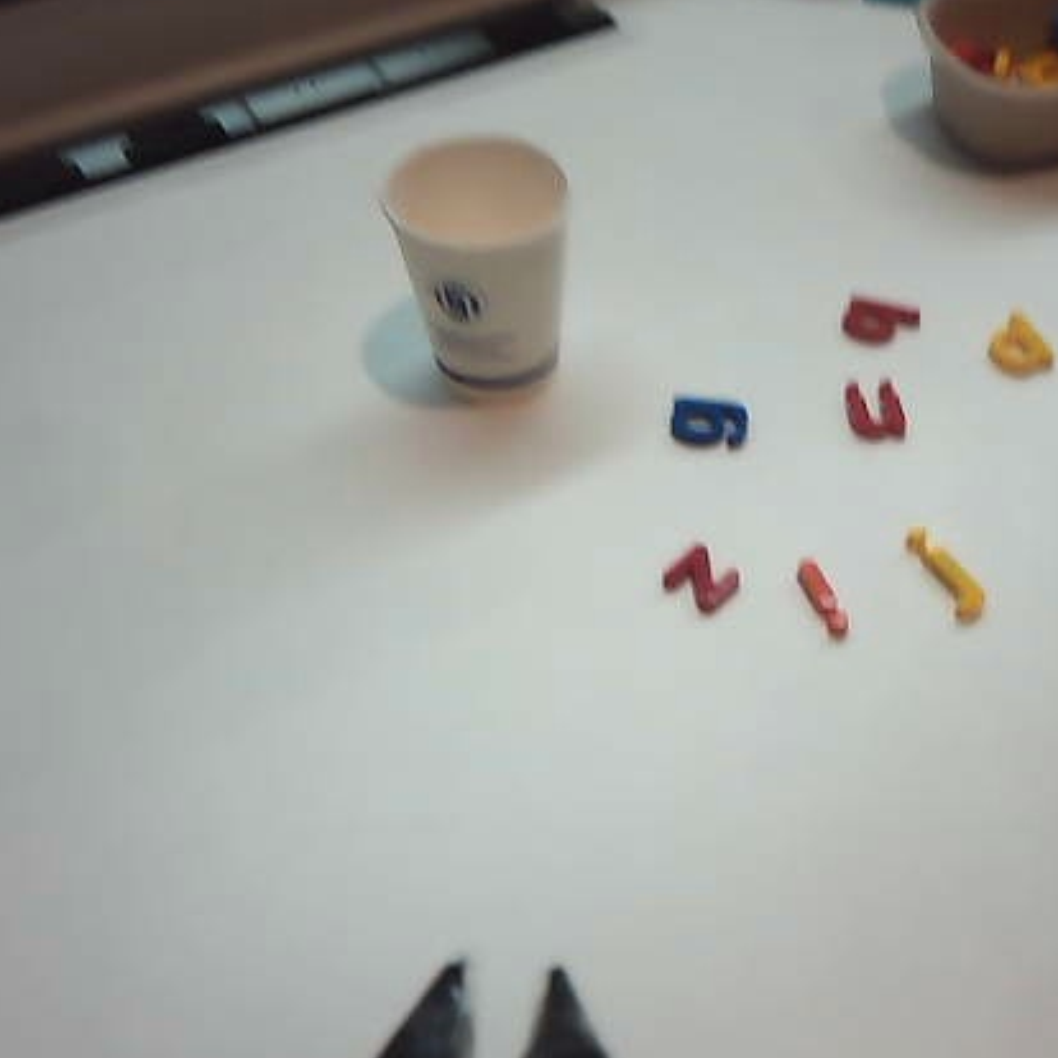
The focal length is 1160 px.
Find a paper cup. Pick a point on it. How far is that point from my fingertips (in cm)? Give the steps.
Where the fingertips would meet: at (501, 1014), depth ~ 9.5 cm
Paper cup: at (476, 203), depth ~ 47.5 cm
Forward = object depth - fingertip depth = 47.5 - 9.5 = 38.0 cm
Right of the fingertips ~ -4.7 cm
Down from the fingertips ~ -18.0 cm
Straight-line distance = sqrt(forward**2 + right**2 + down**2) = sqrt(38.0**2 + (-4.7)**2 + (-18.0)**2) = 42.3 cm
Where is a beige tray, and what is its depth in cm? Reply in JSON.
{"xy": [1010, 123], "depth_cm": 56.1}
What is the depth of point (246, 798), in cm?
37.6
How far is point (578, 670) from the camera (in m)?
0.406
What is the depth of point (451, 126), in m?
0.624
